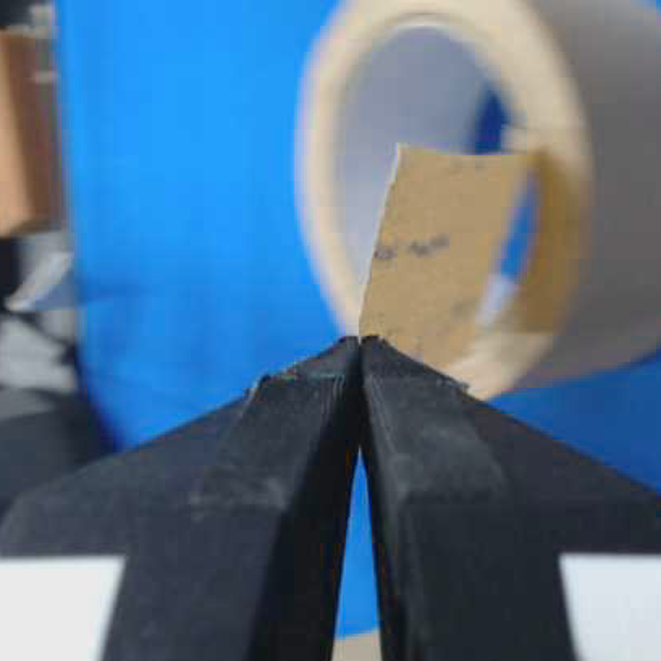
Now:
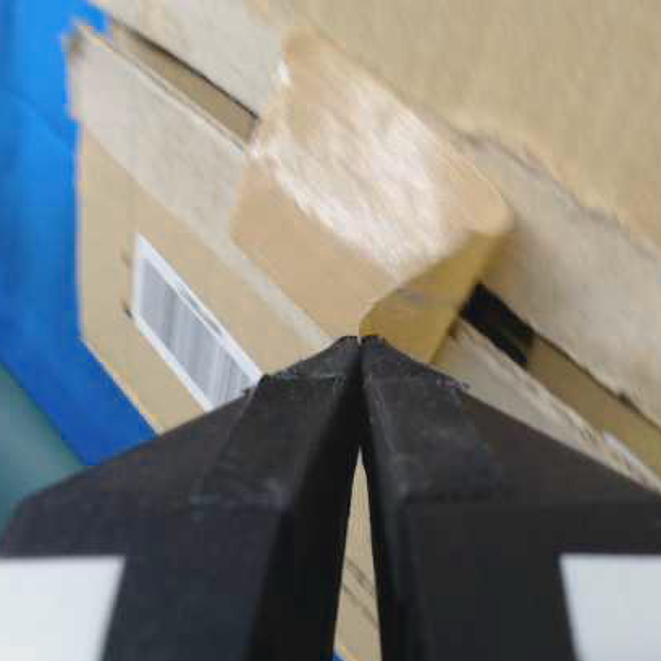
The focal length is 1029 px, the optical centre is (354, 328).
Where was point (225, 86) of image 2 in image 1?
out of view
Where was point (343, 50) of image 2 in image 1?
out of view
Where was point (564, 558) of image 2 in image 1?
on the gripper
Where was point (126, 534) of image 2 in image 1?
on the gripper
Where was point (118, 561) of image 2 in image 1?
on the gripper
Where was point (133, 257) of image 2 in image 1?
out of view
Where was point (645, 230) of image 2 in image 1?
out of view
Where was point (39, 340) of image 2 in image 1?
out of view
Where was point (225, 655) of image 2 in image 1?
on the gripper
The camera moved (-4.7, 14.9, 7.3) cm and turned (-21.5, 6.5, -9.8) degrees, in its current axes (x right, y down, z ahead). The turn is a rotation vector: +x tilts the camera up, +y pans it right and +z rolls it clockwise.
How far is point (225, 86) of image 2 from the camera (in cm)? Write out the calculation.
In image 1: out of view, so can't triangulate
Depth by eye ≈ 21.9 cm
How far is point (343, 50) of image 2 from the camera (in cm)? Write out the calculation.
In image 1: out of view, so can't triangulate
Depth by eye ≈ 18.8 cm
